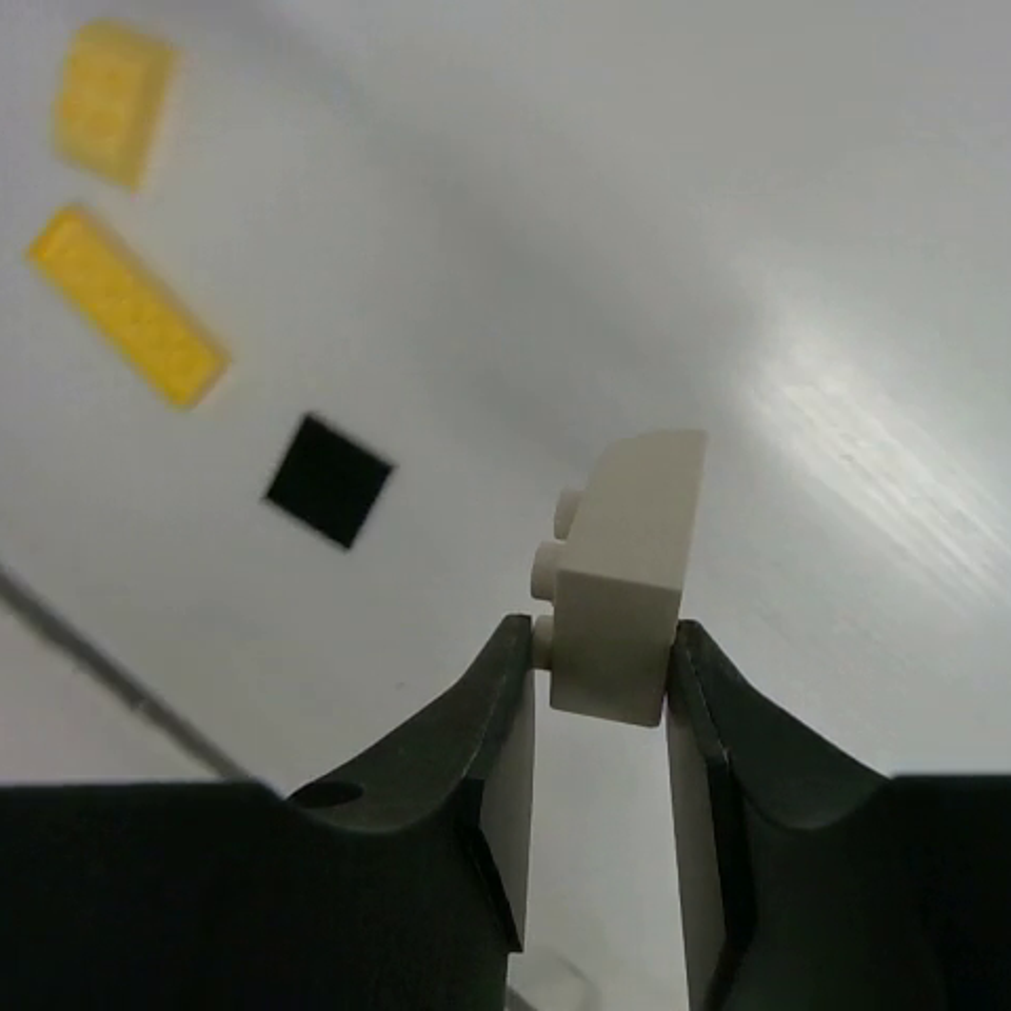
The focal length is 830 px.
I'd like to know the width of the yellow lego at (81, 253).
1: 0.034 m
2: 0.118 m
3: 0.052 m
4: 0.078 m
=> 1
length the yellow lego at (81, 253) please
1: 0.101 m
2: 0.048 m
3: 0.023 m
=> 1
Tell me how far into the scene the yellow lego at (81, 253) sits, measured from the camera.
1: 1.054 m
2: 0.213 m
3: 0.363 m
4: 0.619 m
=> 3
